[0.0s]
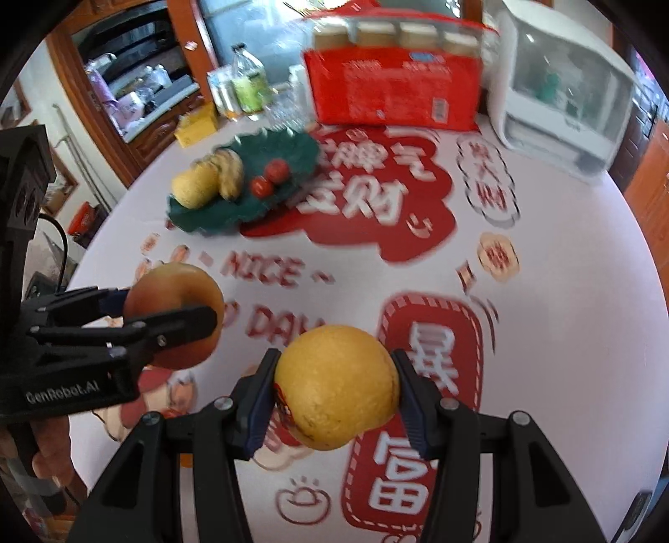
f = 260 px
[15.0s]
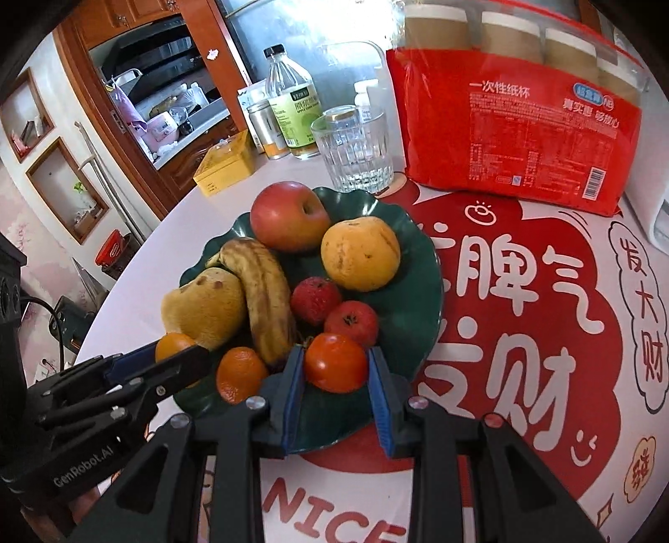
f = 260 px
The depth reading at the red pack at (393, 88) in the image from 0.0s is 0.303 m.
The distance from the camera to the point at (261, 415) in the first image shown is 0.081 m.
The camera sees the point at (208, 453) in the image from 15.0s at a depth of 0.065 m.
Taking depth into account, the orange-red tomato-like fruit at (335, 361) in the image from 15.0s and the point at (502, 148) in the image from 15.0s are 0.230 m apart.
